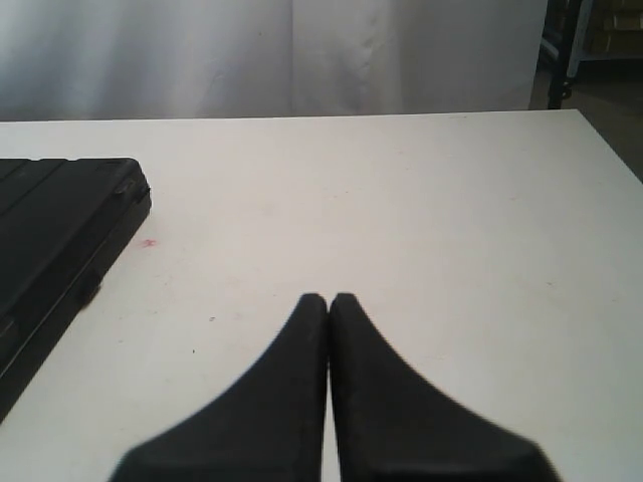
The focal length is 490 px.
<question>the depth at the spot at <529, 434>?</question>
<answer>11.3 inches</answer>
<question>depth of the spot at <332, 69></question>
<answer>31.0 inches</answer>
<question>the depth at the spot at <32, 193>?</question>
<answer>16.4 inches</answer>
